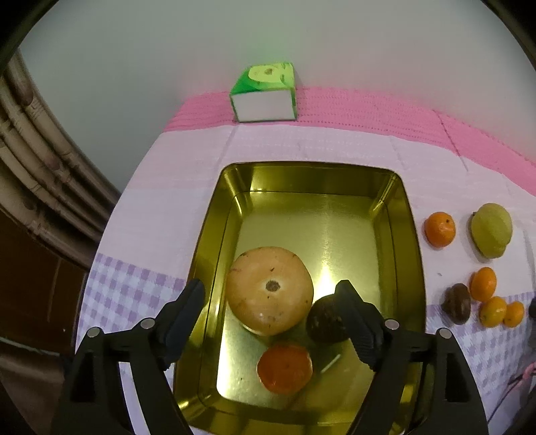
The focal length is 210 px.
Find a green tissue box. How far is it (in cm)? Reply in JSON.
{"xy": [263, 94], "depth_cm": 25.4}
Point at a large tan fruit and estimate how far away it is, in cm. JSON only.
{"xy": [268, 286], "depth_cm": 13.6}
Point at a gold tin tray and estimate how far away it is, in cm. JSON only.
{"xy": [345, 218], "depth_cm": 20.1}
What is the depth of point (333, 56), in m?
0.268
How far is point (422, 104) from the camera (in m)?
0.287
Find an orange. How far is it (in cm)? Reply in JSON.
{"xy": [440, 228], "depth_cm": 15.6}
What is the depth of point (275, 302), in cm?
13.0
